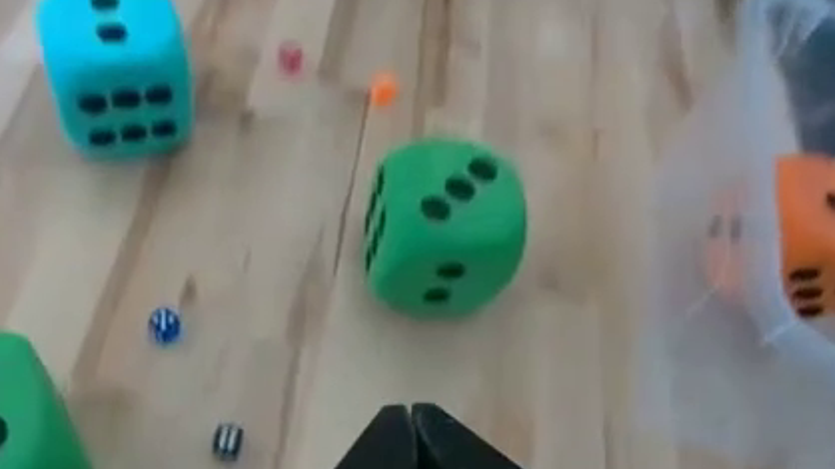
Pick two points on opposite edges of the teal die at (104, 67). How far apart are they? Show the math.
Real span ≈ 7.7 cm
Edge pixels: (48, 77), (186, 53)
Span in the image = √((186 - 48)² + (77 - 53)²) = 140 px
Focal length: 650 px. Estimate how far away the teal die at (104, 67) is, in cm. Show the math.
Depth = focal length · real span / span in the image = 650 · 7.7 / 140 = 35.8 cm
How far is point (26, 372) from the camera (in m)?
0.268
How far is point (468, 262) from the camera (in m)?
0.350
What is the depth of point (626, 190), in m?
0.481
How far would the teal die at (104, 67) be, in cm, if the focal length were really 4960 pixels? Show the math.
Depth = focal length · real span / span in the image = 4960 · 7.7 / 140 = 272.8 cm
